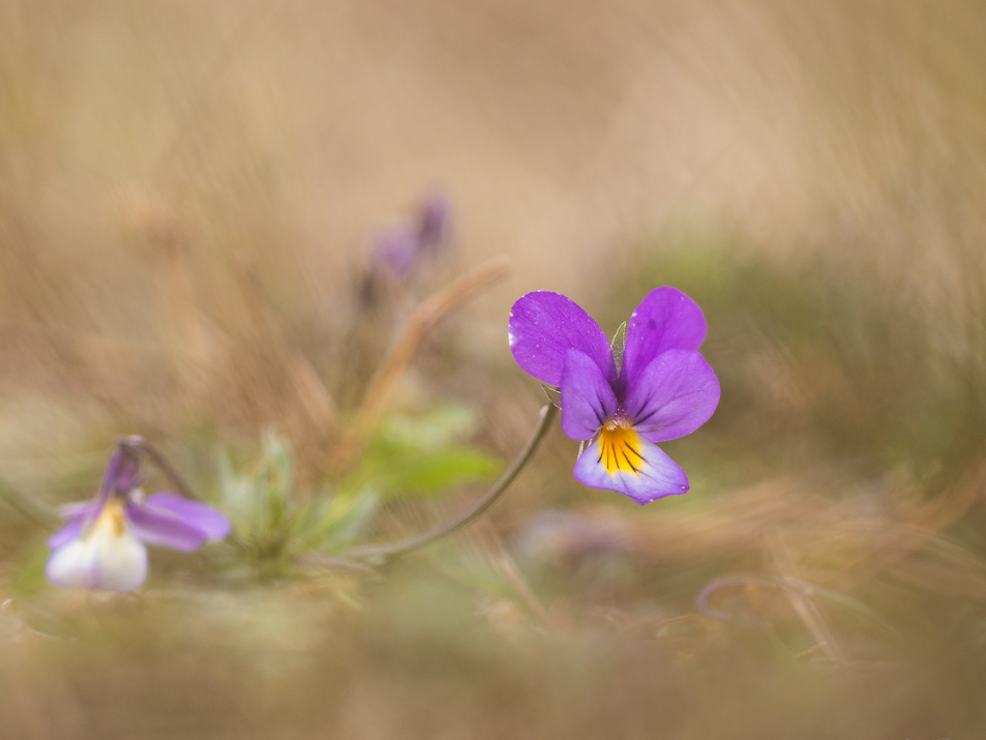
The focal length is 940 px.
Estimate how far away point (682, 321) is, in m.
0.09
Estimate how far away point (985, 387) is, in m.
0.15
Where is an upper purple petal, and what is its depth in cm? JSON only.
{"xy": [555, 335], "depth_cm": 8.7}
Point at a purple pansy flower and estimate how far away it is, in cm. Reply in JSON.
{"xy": [621, 389], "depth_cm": 9.3}
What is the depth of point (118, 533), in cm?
10.5
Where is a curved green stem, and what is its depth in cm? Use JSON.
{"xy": [475, 509], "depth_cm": 9.8}
